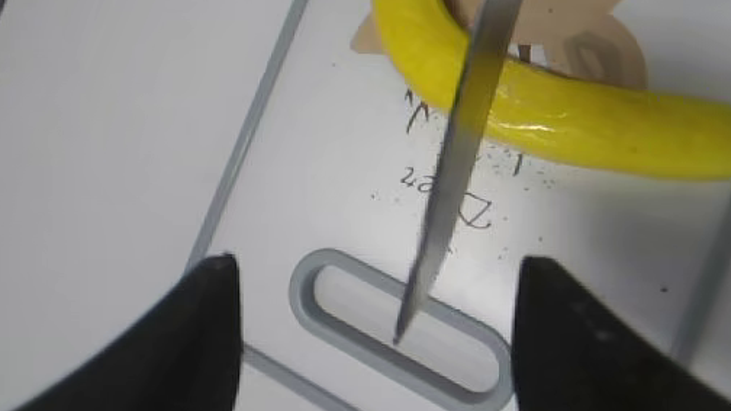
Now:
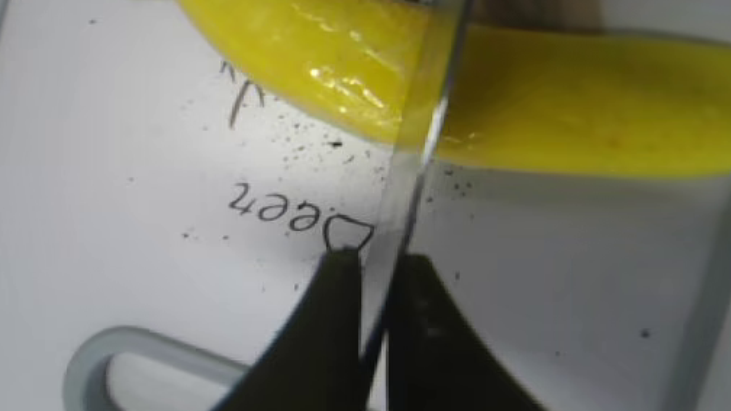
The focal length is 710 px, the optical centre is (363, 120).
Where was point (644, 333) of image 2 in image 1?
[663, 288]
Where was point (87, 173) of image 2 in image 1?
[319, 154]
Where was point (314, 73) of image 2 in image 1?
hidden
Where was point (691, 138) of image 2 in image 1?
[680, 149]
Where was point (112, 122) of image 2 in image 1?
[337, 125]
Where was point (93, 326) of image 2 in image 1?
[311, 246]
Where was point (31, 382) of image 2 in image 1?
[270, 278]
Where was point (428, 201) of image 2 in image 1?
[525, 188]
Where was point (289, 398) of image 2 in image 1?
on the gripper
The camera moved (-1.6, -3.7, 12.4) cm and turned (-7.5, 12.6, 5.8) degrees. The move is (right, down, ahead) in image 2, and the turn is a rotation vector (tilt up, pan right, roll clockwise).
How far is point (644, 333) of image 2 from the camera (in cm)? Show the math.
Match in image 1: (663, 288)
Lens distortion: small
With the camera's turn undone = (663, 288) rotated by (7.5, -12.6, -5.8) degrees = (498, 164)
Parallax in y = 164 - 333 = -169 px
Pixels from centre = 164 - 120 = 44 px
Depth = (focal length · move down - pixels from centre · move ahead) / parallax = (710 · (-3.7) - 44 · 12.4) / (-169) = (-2627 - 545.6) / (-169) = -3172.6 / (-169) = 18.8 cm
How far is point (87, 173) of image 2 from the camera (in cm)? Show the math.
Match in image 1: (319, 154)
Lens distortion: small
With the camera's turn undone = (319, 154) rotated by (7.5, -12.6, -5.8) degrees = (156, 73)
Parallax in y = 73 - 173 = -100 px
Pixels from centre = 73 - 120 = -47 px
Depth = (focal length · move down - pixels from centre · move ahead) / parallax = (710 · (-3.7) - (-47) · 12.4) / (-100) = (-2627 - (-582.8)) / (-100) = -2044.2 / (-100) = 20.4 cm
